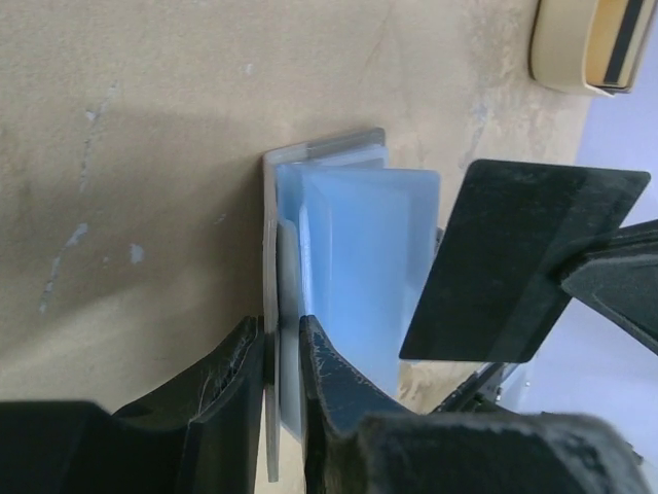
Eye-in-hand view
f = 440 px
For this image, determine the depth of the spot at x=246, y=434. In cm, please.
Approximately 9 centimetres
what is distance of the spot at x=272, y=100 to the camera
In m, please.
Approximately 0.18 metres
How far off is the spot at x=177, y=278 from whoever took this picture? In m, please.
Approximately 0.17 metres
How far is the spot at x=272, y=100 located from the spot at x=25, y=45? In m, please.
Approximately 0.09 metres
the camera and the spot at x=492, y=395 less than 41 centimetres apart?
No
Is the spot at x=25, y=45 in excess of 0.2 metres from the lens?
No
